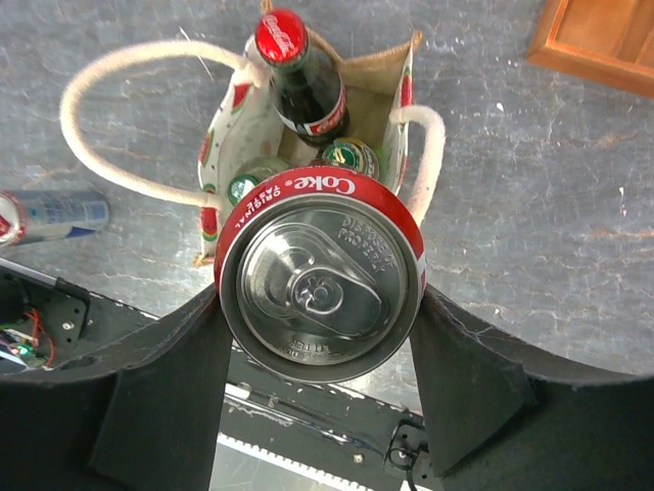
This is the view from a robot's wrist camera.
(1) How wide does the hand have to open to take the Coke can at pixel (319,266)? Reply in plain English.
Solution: The Coke can at pixel (319,266) is roughly 6.3 centimetres across.
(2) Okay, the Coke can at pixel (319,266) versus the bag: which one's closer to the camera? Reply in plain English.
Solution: Comparing the Coke can at pixel (319,266) with the bag, the nearer to the camera is the Coke can.
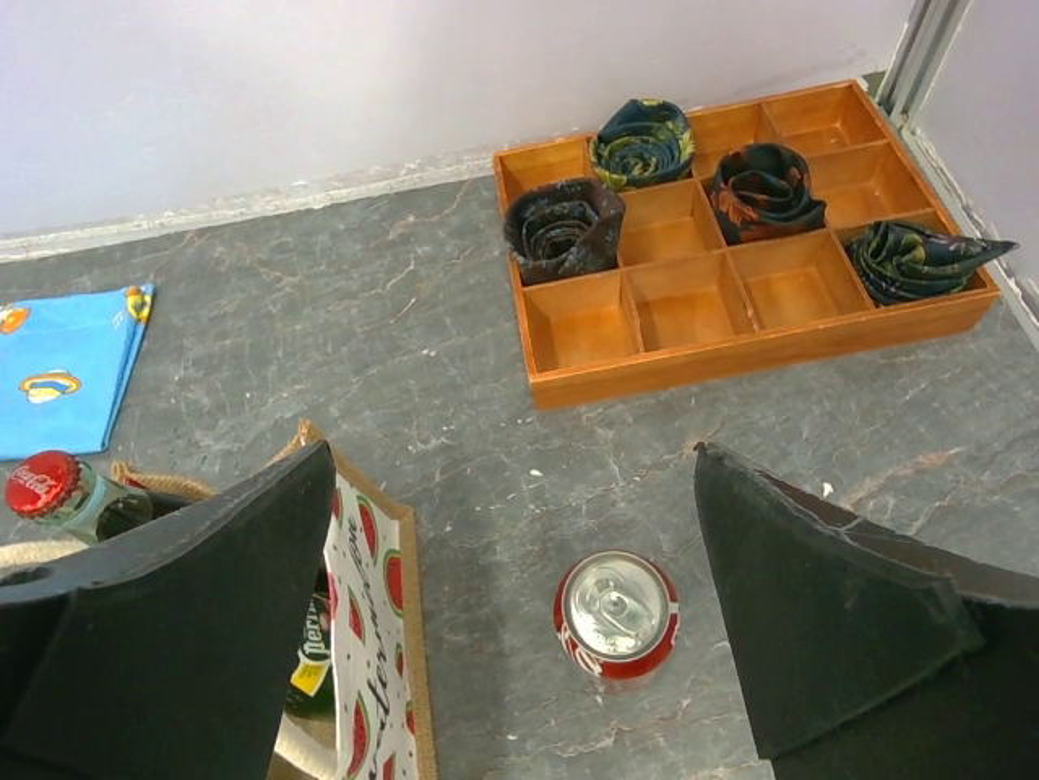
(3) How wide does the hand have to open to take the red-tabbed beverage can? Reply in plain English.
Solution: The red-tabbed beverage can is roughly 6.2 centimetres across.
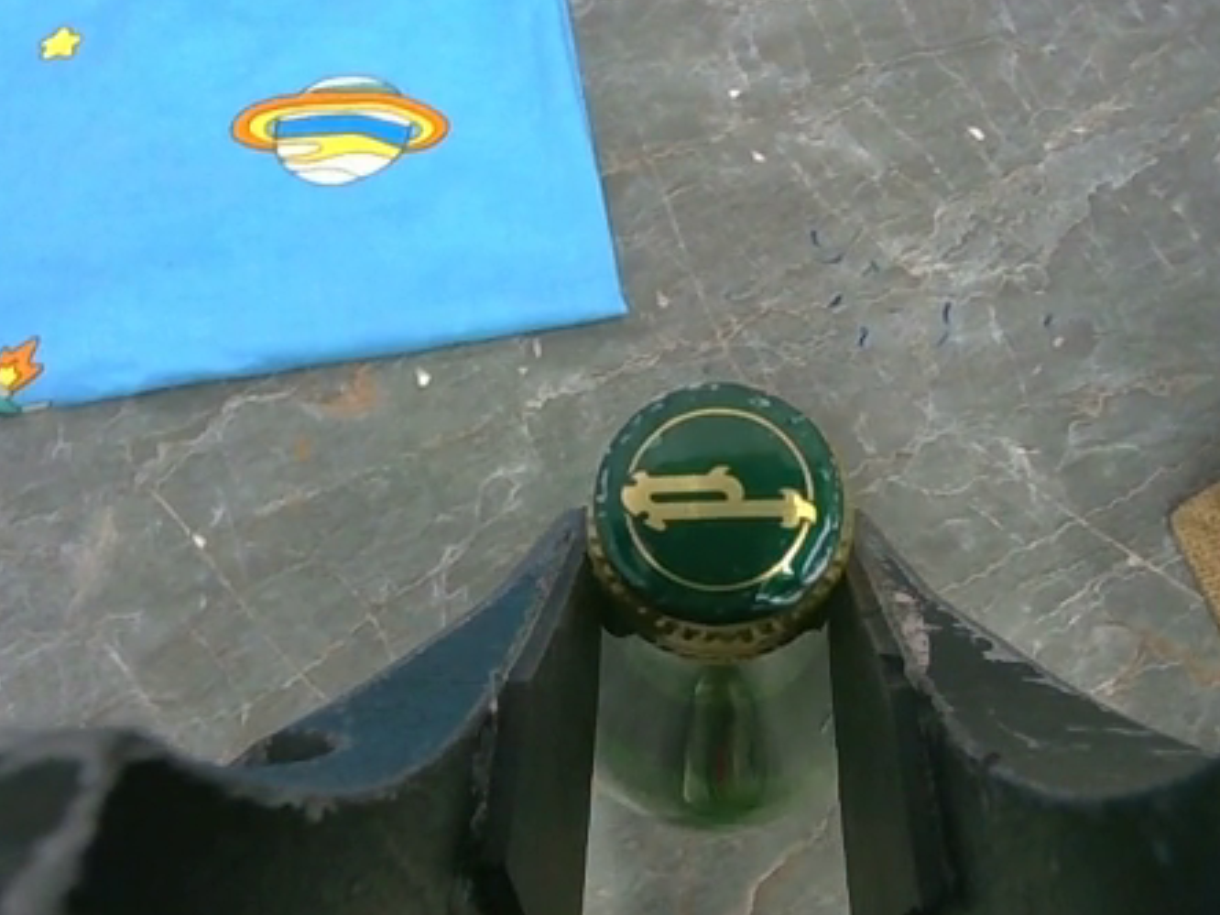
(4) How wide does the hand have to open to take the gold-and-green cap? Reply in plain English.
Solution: The gold-and-green cap is roughly 2.6 centimetres across.
